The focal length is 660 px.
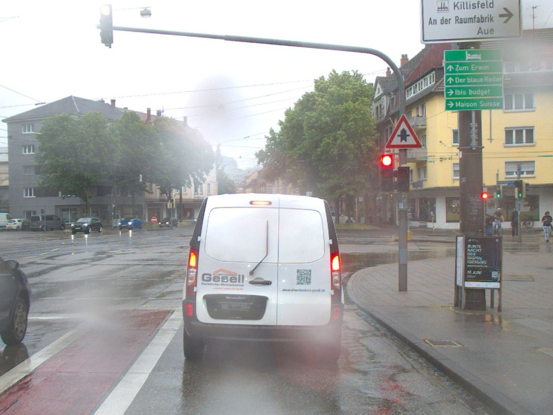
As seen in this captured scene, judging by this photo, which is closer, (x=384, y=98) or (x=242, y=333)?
(x=242, y=333)

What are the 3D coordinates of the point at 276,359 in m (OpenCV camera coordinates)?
(0.00, 1.48, 6.70)

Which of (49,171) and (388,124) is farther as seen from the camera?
(49,171)

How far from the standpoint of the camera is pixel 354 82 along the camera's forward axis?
12.2m

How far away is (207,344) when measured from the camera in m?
6.96

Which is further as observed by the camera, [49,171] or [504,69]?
[49,171]

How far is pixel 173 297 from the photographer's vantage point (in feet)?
22.3

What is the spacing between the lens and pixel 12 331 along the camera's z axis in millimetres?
7852

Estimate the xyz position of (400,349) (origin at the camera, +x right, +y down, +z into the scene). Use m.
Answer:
(1.50, 1.64, 8.01)

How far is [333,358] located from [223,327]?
3.82ft

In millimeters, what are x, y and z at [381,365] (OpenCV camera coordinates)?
(1077, 1541, 6749)

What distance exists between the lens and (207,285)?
685 cm

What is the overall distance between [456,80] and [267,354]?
6.75 metres

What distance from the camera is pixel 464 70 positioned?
11.5m

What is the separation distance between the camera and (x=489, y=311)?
37.3 ft

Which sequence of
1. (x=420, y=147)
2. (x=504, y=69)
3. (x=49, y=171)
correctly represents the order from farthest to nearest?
(x=49, y=171) → (x=420, y=147) → (x=504, y=69)

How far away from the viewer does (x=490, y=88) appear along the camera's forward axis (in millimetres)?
11384

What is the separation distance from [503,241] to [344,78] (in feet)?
13.0

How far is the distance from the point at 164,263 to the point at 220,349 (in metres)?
1.02

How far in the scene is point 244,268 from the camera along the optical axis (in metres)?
6.81

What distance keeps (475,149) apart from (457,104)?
2.75 ft

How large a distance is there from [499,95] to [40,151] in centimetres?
7545

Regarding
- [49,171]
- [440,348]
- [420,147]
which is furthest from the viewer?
[49,171]
